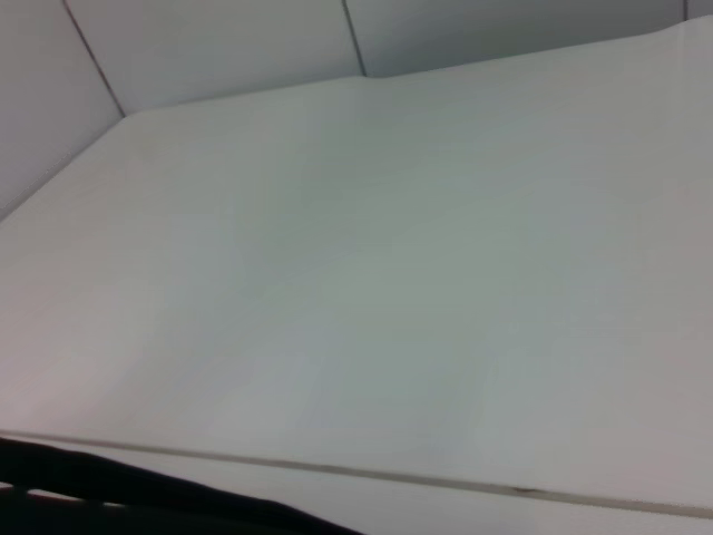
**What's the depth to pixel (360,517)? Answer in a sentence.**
Pixel (360,517) has a depth from the camera of 35.9 cm.

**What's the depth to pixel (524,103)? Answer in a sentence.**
Pixel (524,103) has a depth from the camera of 69.7 cm.

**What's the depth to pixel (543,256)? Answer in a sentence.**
Pixel (543,256) has a depth from the camera of 48.9 cm.

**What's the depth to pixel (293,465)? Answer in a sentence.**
Pixel (293,465) has a depth from the camera of 40.1 cm.

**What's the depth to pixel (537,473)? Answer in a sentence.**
Pixel (537,473) has a depth from the camera of 35.0 cm.

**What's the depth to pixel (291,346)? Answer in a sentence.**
Pixel (291,346) has a depth from the camera of 49.0 cm.

